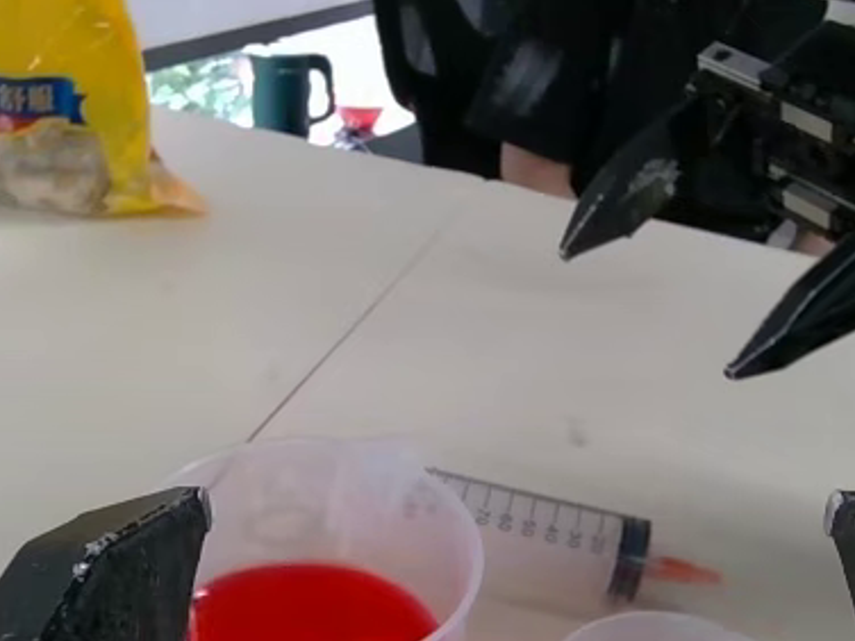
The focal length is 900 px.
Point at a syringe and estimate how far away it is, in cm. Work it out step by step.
Position in the image: (565, 558)
Endpoints: (555, 610), (580, 506)
Size in the image = sqrt((580 - 555)^2 + (610 - 506)^2) = 107 px
True size ≈ 4.4 cm
Depth = focal length * true size / size in the image = 900 * 4.4 / 107 = 37.0 cm
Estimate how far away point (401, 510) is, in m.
0.27
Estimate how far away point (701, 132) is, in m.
0.29
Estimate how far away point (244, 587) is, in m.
0.28
